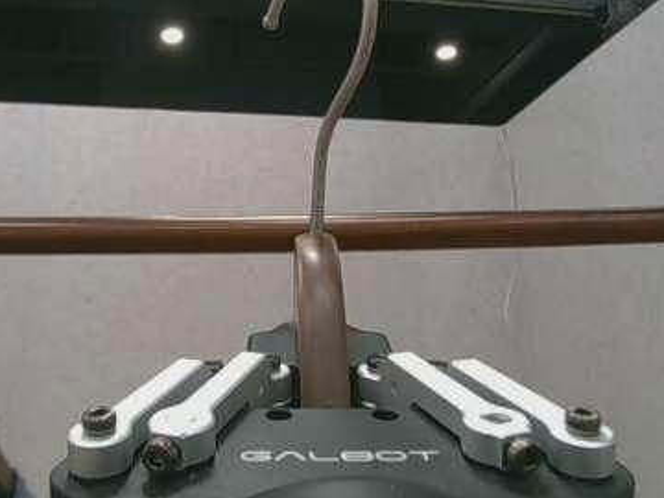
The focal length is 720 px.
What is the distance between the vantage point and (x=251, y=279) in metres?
1.966

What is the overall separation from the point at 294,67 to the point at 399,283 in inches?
90.69

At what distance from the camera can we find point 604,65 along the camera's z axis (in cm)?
149.9

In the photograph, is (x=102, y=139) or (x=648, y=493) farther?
(x=102, y=139)

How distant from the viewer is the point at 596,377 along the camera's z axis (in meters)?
1.560

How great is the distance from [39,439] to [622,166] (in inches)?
56.31

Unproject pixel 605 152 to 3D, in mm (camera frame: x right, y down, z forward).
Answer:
(574, -207, 1546)

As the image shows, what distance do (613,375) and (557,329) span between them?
0.181m

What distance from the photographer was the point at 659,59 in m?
1.372

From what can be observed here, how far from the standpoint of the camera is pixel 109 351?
1.803 meters

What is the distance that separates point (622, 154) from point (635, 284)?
0.883ft

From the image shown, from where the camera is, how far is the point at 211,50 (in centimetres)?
373.6

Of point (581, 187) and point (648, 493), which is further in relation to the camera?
point (581, 187)

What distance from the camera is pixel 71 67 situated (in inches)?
148.15

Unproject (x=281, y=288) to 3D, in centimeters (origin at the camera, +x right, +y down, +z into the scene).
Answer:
(-14.0, 10.4, 197.1)

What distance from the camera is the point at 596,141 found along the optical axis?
156.6cm

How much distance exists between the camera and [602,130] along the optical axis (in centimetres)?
154.4

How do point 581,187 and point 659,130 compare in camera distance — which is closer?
point 659,130

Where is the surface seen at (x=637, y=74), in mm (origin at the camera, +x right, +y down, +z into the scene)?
(600, -346, 1437)

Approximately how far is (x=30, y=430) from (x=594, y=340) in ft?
4.223

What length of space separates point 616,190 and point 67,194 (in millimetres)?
1262
